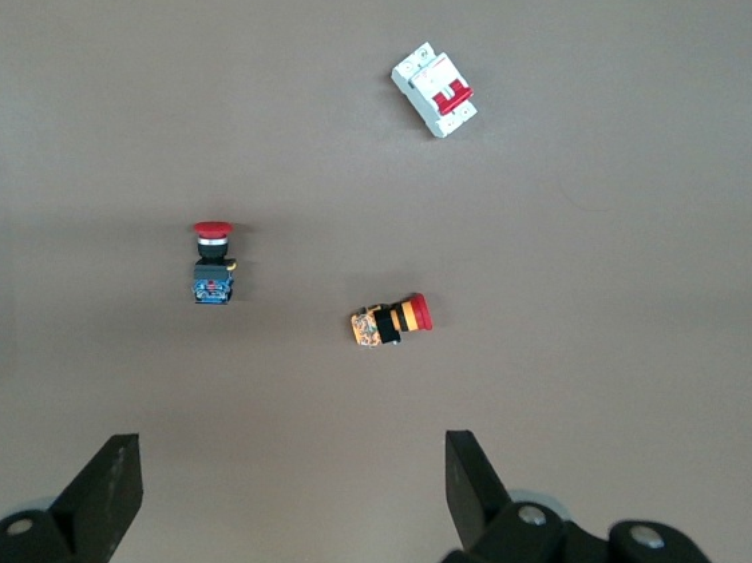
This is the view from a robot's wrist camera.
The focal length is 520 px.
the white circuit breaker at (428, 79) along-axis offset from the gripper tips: 293mm.
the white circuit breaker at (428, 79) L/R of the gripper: Right.
